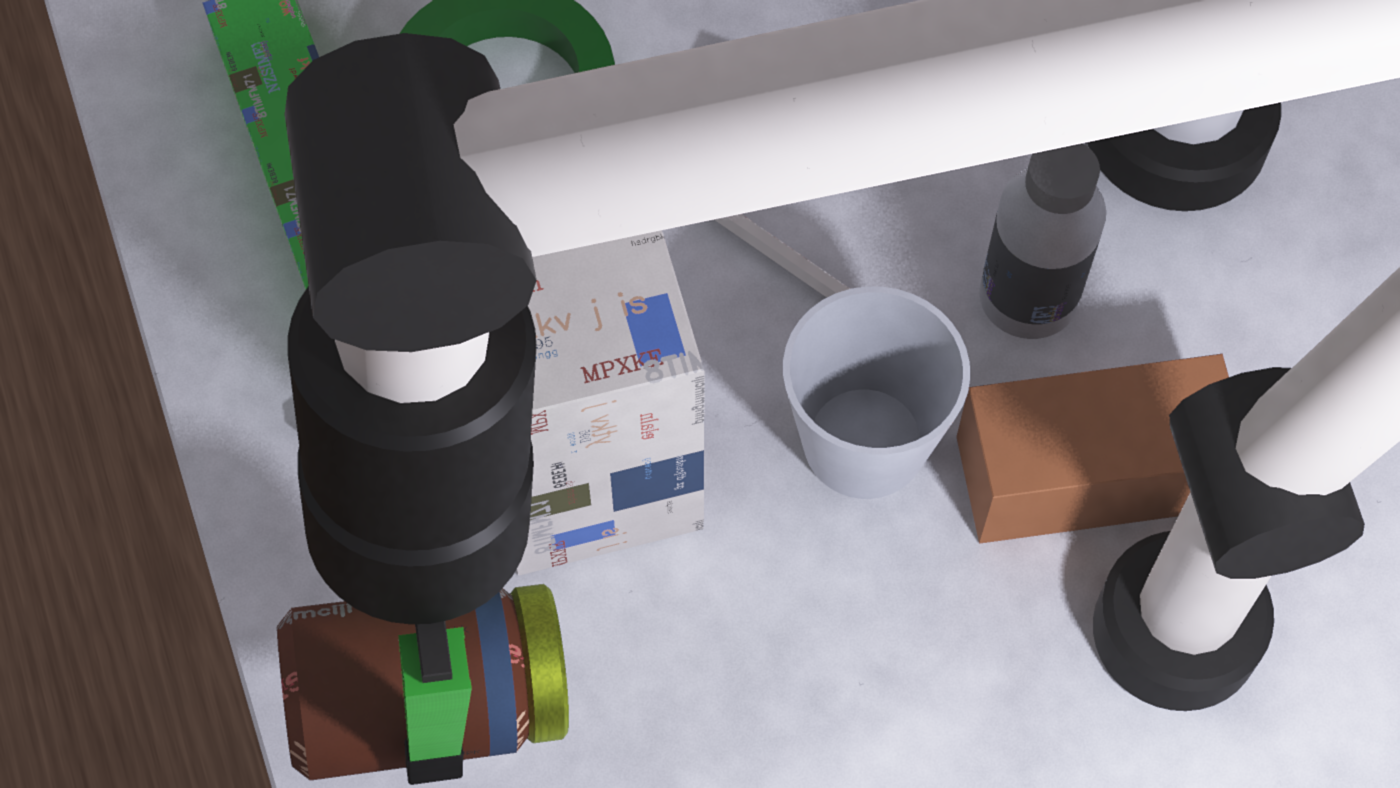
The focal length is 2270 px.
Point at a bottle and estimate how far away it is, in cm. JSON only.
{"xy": [1043, 243], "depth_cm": 98.2}
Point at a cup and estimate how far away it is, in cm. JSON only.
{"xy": [873, 387], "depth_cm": 104.0}
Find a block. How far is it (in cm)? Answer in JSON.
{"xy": [1078, 448], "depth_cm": 97.5}
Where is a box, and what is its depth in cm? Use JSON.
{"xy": [613, 404], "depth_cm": 87.5}
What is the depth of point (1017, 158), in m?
1.100
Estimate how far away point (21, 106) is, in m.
2.184
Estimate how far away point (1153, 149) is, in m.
1.061
